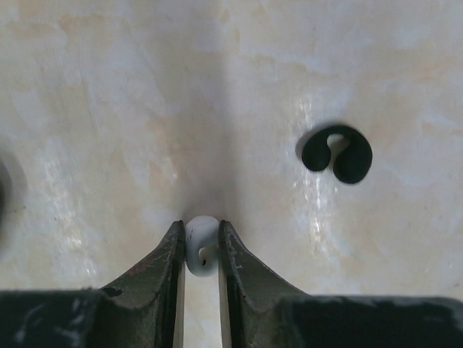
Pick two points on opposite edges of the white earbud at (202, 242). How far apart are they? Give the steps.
Real size ≈ 2.7 cm
Endpoints: (202, 215), (202, 276)
Size in the image = 276 - 215 = 61 px
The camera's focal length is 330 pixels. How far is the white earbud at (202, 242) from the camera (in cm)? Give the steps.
Depth = focal length * real size / size in the image = 330 * 2.7 / 61 = 14.6 cm
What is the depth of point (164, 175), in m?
0.147
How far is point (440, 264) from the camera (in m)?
0.153
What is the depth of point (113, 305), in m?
0.039
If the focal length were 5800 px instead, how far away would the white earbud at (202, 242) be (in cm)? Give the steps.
Depth = focal length * real size / size in the image = 5800 * 2.7 / 61 = 256.7 cm
